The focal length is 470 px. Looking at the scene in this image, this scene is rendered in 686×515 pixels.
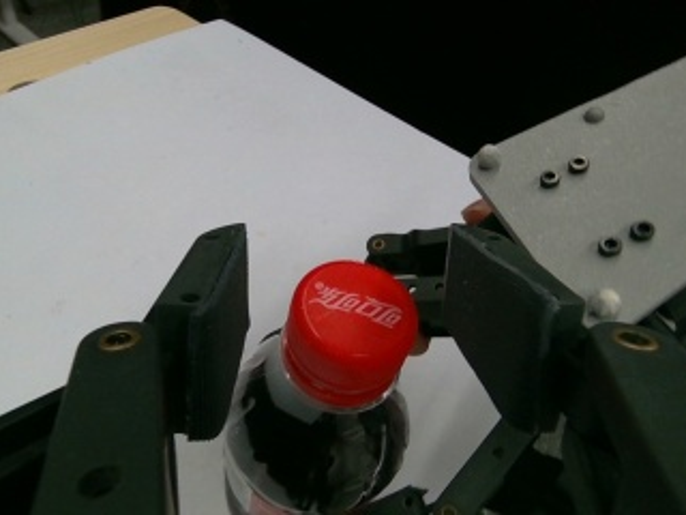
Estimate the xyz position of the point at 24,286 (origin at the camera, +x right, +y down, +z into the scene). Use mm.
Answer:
(-207, 19, 288)

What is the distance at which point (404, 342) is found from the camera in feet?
0.394

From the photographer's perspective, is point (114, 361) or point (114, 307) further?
point (114, 307)

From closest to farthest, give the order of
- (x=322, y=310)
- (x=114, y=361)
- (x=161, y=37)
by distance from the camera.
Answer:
(x=114, y=361)
(x=322, y=310)
(x=161, y=37)

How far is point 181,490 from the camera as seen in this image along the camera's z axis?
24.2 cm

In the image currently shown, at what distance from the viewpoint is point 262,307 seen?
0.326 m

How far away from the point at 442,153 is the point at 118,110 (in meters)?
0.329

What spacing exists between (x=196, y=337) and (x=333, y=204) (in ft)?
1.121

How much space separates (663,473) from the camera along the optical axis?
0.168 ft

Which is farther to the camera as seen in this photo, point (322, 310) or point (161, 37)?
point (161, 37)

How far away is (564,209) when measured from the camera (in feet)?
0.402

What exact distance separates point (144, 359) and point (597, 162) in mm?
119

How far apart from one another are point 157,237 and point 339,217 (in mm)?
151

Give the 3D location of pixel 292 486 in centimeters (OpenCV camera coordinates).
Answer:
(-1.5, 6.8, 13.8)

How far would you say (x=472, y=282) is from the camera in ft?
0.327

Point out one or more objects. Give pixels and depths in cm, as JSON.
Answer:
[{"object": "red cap", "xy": [348, 329], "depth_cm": 11.7}]

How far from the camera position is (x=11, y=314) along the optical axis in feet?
0.899

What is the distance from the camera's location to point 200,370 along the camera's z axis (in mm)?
76
